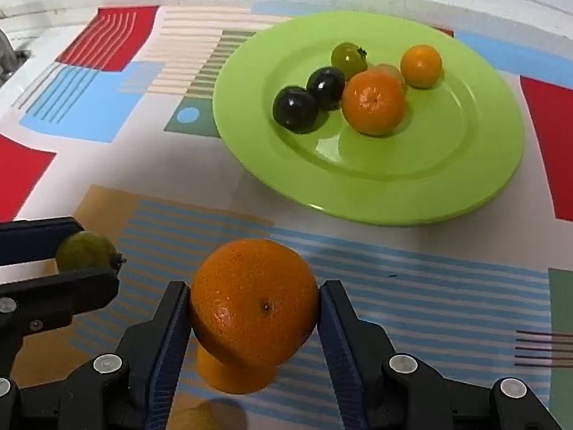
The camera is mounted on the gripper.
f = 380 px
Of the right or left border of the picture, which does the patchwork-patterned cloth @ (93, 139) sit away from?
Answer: Right.
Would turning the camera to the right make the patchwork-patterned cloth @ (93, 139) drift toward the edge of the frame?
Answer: Yes.
